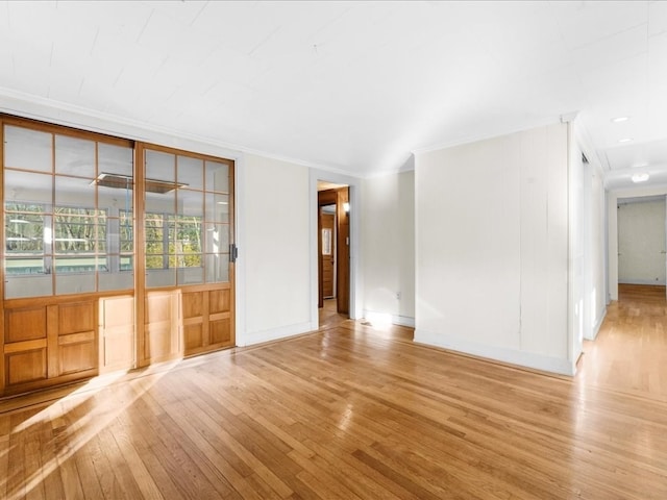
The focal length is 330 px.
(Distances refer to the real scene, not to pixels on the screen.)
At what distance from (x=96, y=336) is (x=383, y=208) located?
4227 mm

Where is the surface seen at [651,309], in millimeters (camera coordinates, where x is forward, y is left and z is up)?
(6461, -6166, -1160)

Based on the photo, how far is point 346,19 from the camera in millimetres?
1876

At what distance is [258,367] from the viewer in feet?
11.7

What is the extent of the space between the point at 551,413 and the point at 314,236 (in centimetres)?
349

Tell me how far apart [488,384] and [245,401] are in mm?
2182

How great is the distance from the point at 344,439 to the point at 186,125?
330 centimetres

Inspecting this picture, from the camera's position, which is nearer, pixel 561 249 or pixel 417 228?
pixel 561 249

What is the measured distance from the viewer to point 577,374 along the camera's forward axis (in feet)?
10.9

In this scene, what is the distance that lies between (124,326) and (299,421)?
86.3 inches

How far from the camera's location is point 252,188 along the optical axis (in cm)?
438

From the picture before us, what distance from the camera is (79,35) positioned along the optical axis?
2.04 m

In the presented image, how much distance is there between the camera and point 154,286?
3666mm

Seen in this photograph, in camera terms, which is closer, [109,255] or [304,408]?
[304,408]

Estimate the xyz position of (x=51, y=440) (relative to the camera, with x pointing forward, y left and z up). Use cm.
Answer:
(222, 188, -127)

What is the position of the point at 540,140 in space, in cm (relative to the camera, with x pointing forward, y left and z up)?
(345, -214, 114)

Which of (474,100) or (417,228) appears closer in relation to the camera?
(474,100)

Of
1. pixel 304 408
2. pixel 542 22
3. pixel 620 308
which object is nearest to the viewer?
pixel 542 22

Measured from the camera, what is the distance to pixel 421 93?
2.76 metres

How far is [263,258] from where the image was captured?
14.7 ft

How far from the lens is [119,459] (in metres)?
2.01

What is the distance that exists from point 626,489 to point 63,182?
4.71 meters

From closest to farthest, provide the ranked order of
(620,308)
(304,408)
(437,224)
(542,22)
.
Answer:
(542,22), (304,408), (437,224), (620,308)
